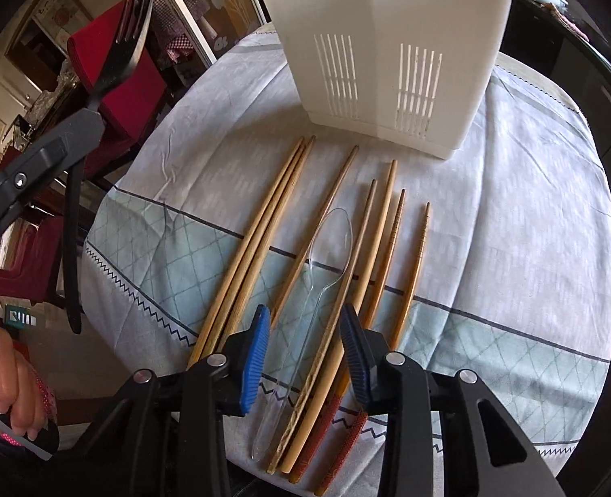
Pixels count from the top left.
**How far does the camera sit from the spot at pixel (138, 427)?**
About 1.7 in

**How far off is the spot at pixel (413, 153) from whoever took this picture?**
About 7.1 in

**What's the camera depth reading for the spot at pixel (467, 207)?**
About 6.2 in

